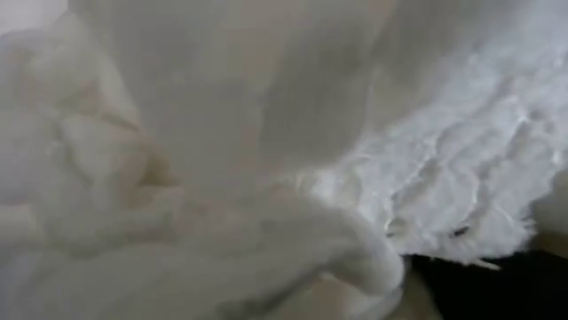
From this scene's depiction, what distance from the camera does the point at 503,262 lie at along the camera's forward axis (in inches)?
2.54

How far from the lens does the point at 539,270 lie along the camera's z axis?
58mm

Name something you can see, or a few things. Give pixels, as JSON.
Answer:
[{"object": "fluffy white cloth", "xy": [267, 179]}]

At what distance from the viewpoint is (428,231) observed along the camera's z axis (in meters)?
0.078

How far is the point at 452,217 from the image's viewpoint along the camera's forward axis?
0.077 metres
